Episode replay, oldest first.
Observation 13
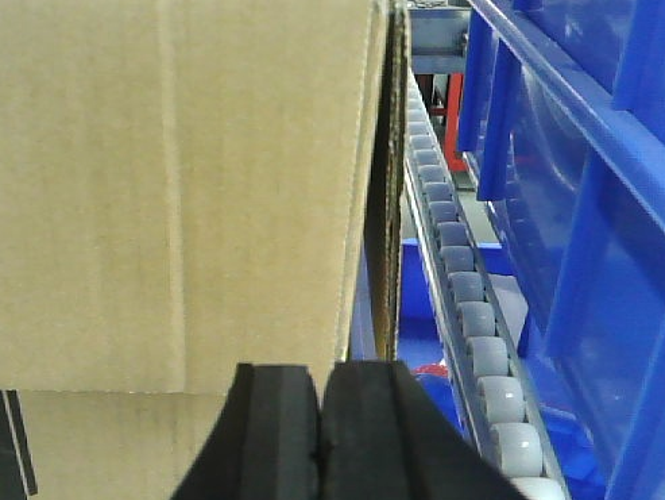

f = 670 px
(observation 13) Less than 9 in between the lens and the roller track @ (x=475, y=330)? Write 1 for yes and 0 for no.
0

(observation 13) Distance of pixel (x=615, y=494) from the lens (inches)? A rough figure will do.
approx. 12 in

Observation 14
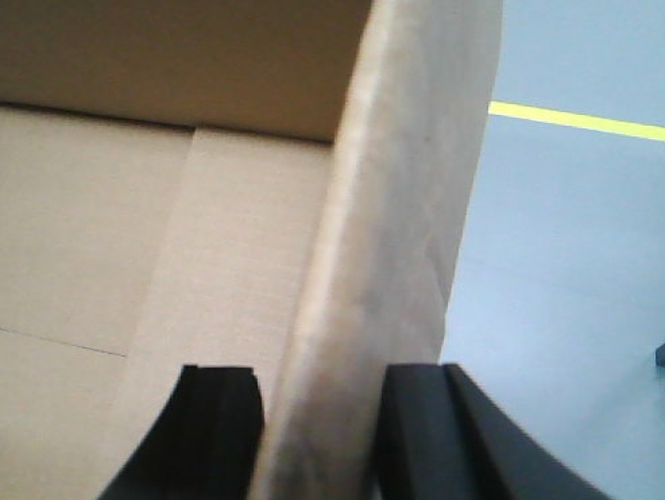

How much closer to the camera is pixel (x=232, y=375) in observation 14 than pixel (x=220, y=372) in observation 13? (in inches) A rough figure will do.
4 in

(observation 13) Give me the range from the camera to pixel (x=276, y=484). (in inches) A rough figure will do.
approx. 3 in

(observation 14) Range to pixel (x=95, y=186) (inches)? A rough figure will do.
approx. 14 in

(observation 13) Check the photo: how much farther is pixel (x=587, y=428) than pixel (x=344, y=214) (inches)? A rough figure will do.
approx. 7 in

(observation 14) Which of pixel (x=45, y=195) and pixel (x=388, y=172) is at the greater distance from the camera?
pixel (x=45, y=195)

